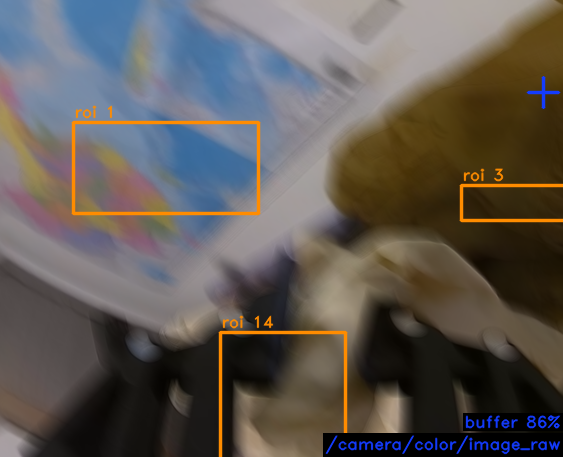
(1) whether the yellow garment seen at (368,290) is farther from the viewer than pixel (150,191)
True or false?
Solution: False
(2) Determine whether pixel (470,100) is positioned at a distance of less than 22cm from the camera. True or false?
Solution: True
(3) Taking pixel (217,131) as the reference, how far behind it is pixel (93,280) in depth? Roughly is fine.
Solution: 87cm.
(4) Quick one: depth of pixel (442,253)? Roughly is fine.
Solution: 10cm, roughly.
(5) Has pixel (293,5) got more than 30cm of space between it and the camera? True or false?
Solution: False
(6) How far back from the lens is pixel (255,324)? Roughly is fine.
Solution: The camera is 9cm from pixel (255,324).
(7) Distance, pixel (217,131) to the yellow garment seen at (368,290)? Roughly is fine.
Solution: The distance is about 26cm.
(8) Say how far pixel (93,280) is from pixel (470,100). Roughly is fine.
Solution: I'd say 142cm.
